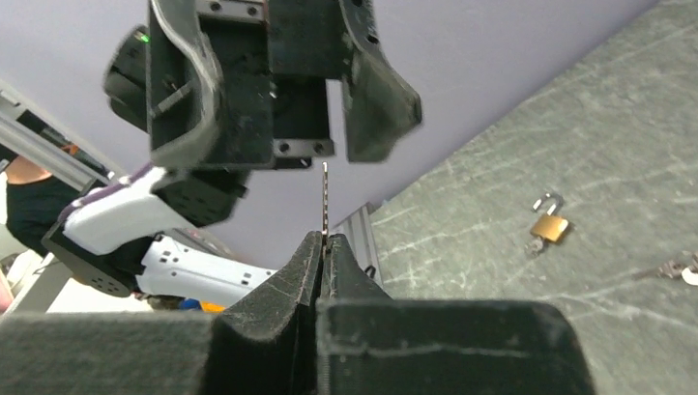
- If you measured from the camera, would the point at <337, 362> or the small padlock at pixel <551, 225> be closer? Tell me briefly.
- The point at <337, 362>, it seems.
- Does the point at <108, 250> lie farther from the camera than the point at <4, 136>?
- no
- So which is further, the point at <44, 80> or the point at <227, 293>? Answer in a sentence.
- The point at <44, 80> is farther.
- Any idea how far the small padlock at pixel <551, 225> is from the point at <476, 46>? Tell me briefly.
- Looks like 12.5 inches.
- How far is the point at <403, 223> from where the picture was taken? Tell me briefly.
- Looks like 28.6 inches.
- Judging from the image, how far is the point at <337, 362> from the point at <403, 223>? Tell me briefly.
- About 27.6 inches apart.
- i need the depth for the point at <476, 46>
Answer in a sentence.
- Its depth is about 26.2 inches.
